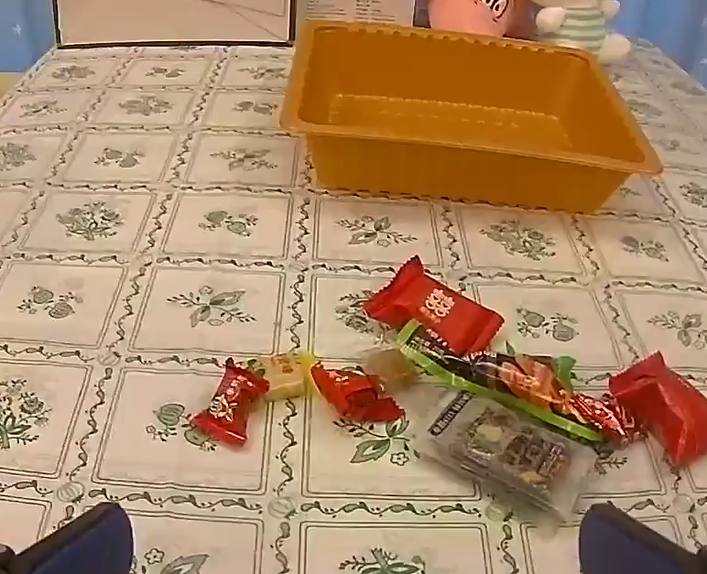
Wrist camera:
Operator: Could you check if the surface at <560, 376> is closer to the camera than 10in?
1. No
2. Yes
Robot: 1. No
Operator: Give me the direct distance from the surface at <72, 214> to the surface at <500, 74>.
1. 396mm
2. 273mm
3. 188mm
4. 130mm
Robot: 1. 396mm
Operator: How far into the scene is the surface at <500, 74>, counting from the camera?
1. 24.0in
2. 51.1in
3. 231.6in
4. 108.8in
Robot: 1. 24.0in
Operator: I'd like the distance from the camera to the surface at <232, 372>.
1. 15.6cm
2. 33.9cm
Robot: 2. 33.9cm
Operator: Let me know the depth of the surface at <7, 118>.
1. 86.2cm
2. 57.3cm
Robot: 2. 57.3cm
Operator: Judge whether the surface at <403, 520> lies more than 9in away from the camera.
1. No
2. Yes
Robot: 2. Yes
